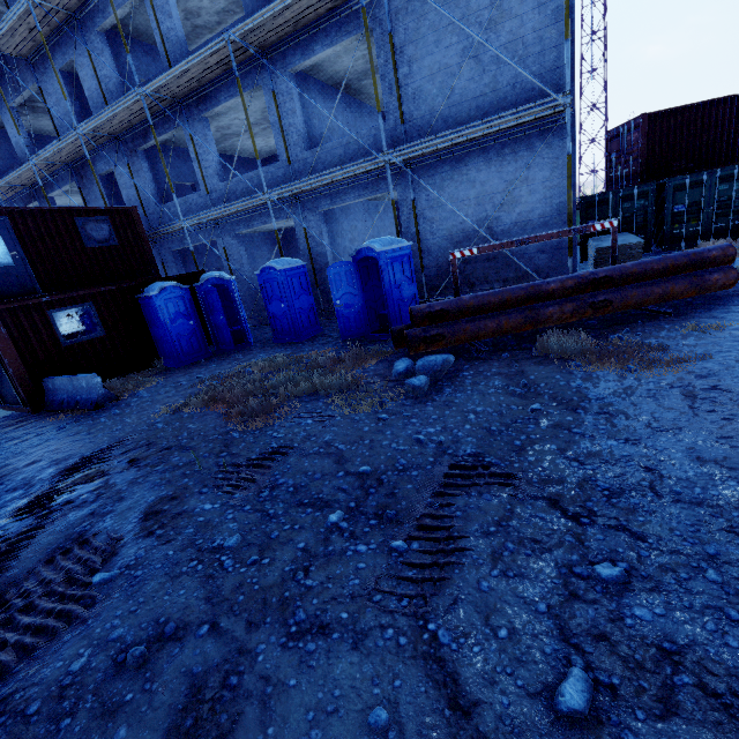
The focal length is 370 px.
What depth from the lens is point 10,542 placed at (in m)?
4.06

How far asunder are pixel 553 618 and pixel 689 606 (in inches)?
30.5

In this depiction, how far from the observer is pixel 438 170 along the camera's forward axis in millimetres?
10375

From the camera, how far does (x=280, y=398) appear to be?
672 centimetres

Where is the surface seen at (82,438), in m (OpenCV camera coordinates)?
(-5.25, 1.26, 6.76)

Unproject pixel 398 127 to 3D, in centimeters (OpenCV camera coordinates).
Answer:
(83, -683, 1043)

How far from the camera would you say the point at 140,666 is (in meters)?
2.52

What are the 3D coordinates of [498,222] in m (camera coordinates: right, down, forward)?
(3.55, -4.06, 10.18)

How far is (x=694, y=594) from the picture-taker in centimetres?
223

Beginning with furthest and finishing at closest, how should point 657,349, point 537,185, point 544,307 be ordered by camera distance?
1. point 537,185
2. point 544,307
3. point 657,349

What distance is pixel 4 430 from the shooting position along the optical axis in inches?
322

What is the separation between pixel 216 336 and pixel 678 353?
11.2 meters

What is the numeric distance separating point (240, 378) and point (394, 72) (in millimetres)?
8929

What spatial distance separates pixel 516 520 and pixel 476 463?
35.2 inches

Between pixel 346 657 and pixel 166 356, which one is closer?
pixel 346 657

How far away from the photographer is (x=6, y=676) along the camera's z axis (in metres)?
2.67

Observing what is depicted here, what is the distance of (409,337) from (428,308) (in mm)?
723

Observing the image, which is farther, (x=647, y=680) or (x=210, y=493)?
(x=210, y=493)

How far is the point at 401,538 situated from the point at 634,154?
63.7 ft

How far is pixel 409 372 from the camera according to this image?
6.52 meters

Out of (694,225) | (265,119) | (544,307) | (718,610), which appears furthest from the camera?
(265,119)

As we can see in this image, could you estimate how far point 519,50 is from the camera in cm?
868

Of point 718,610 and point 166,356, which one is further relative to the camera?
point 166,356
